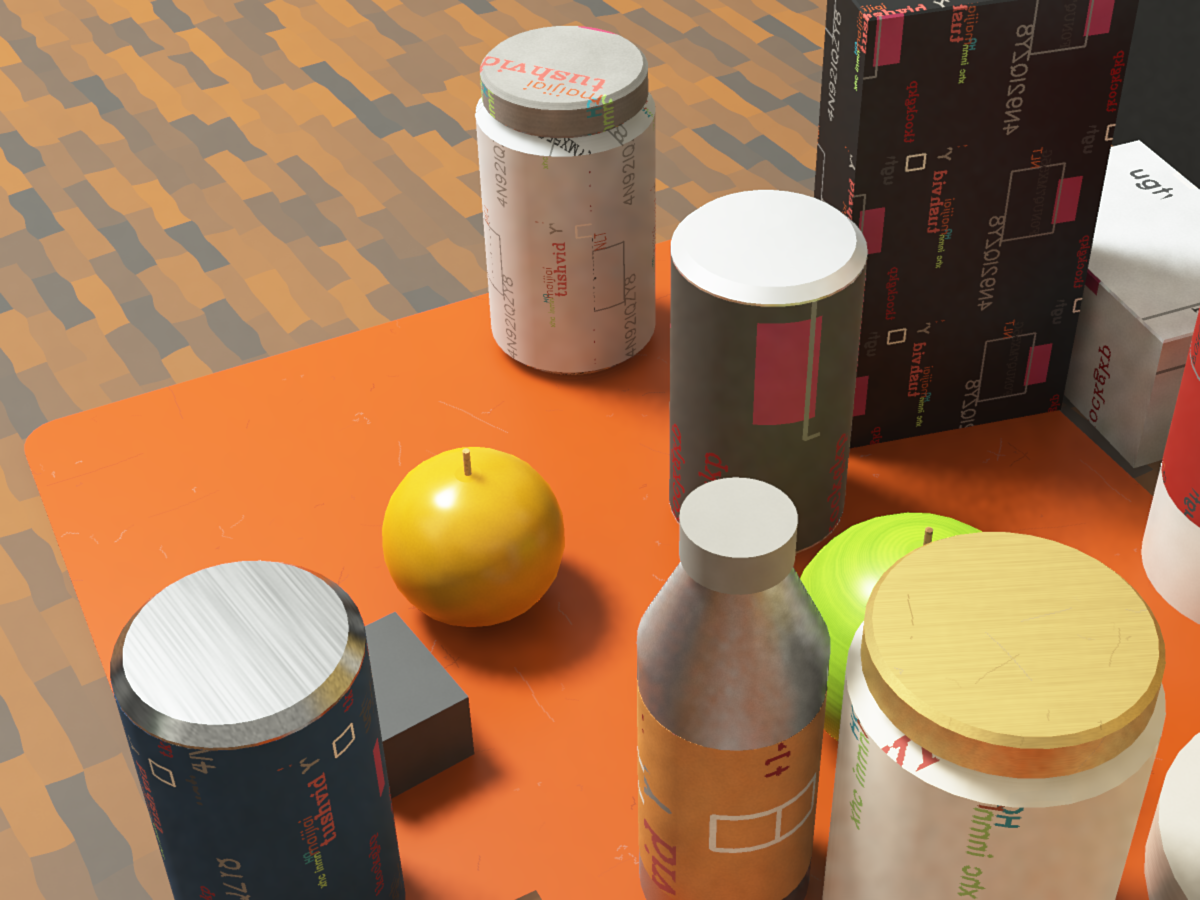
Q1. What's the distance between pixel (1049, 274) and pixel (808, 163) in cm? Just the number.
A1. 22.2

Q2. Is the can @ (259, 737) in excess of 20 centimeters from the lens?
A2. yes

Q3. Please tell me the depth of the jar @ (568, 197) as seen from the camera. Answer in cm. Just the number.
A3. 67.6

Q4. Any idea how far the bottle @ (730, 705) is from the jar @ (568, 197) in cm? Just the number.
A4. 27.3

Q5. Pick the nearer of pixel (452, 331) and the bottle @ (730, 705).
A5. bottle @ (730, 705)

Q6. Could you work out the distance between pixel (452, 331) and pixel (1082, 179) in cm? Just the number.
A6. 27.1

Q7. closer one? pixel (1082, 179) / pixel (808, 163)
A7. pixel (1082, 179)

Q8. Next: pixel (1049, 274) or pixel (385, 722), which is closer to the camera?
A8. pixel (385, 722)

